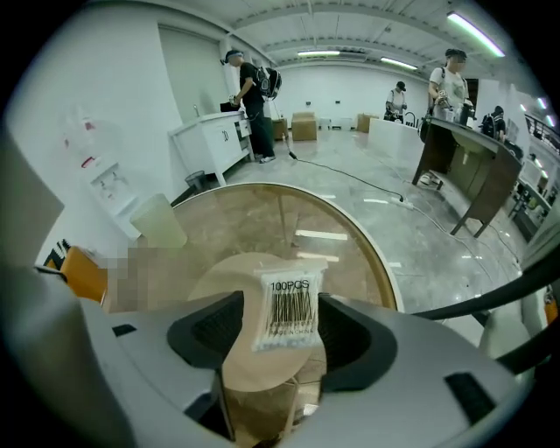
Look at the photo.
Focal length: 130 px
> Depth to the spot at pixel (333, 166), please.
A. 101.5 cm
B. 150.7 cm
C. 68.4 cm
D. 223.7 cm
B.
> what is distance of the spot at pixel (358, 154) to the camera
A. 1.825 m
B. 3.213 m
A.
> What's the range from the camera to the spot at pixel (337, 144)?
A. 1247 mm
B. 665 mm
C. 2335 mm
C.
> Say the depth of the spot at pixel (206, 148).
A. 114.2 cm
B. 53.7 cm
A.
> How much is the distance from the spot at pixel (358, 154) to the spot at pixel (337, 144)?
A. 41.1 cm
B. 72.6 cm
B.
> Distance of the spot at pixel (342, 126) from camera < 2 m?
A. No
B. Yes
A.
